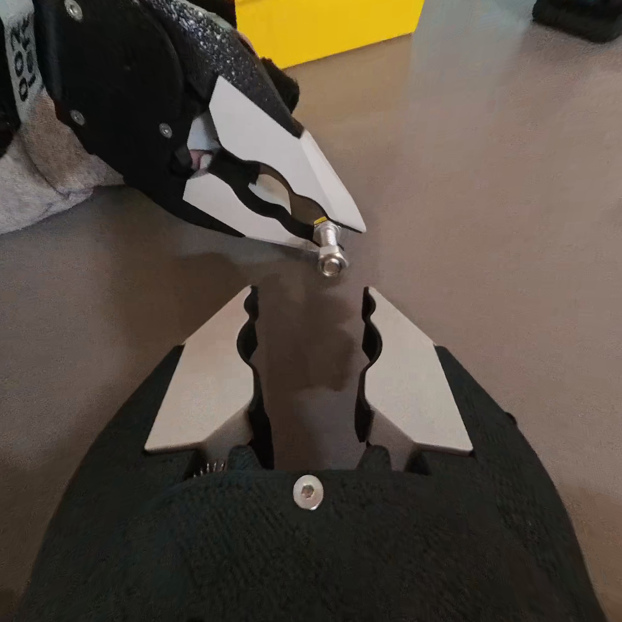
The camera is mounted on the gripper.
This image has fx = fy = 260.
Input: which is deeper the yellow box at (323, 27) or the bolt at (327, 235)
Use a full sentence.
Output: From the camera's viewpoint, the farther of the yellow box at (323, 27) and the bolt at (327, 235) is the yellow box.
Input: How far apart are the yellow box at (323, 27) and the point at (597, 366) in real space, point to point? Use a full sentence.
Output: The straight-line distance between the yellow box at (323, 27) and the point at (597, 366) is 323 mm.
Input: Need to know if the nut at (331, 265) is further from the camera than the point at (172, 363).
Output: yes
Input: Camera-to-point at (148, 40) range? Use a full sentence.
Output: Looking through the camera, the point at (148, 40) is about 102 mm away.
